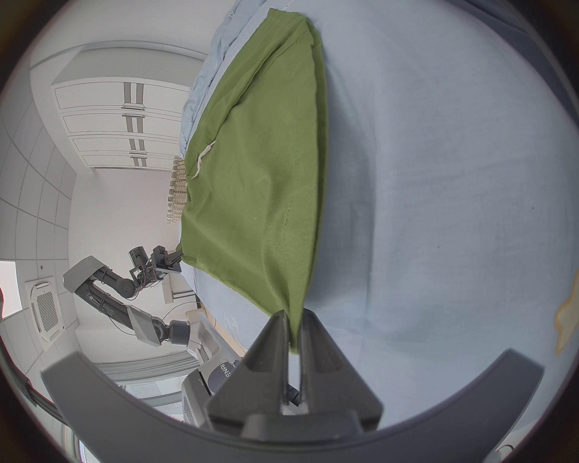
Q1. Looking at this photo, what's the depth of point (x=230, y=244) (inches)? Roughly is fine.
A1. 7 inches

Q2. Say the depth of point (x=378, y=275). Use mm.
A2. 70 millimeters

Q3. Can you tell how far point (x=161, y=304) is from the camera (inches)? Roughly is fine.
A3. 97 inches

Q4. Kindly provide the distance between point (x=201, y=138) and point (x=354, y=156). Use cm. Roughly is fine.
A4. 31 centimeters

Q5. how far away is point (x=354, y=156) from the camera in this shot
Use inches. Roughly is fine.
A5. 3 inches

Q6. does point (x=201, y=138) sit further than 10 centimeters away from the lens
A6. Yes

